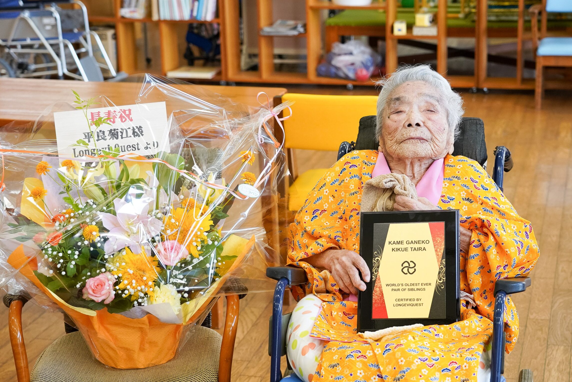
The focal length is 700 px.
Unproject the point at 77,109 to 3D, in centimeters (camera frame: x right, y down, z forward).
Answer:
(-48, -19, 161)

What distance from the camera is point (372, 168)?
2021 millimetres

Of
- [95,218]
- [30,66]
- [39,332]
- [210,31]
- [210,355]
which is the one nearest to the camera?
[95,218]

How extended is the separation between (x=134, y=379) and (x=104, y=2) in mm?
6451

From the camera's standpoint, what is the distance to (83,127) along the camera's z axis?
5.18 feet

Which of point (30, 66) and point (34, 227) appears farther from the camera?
point (30, 66)

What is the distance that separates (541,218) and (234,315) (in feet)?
8.30

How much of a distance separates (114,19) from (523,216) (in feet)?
14.4

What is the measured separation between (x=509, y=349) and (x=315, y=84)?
5.01m

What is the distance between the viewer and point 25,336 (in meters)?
2.73

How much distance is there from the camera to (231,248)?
153cm

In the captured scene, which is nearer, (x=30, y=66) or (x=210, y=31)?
(x=30, y=66)

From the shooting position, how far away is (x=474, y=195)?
1894 millimetres

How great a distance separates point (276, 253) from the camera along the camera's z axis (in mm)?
1626

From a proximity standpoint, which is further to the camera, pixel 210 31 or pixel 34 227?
pixel 210 31

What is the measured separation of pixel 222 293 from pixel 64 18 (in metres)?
4.91

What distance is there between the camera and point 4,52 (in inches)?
248

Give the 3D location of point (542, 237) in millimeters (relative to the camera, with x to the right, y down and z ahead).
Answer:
(1278, 229, 3492)

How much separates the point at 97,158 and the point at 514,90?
17.5ft

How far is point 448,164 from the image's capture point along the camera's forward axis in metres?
1.99

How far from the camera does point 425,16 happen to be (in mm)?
5902

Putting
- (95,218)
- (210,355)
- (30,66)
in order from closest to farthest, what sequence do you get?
(95,218)
(210,355)
(30,66)

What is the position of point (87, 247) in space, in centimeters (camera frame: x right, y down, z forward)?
(-40, 11, 141)
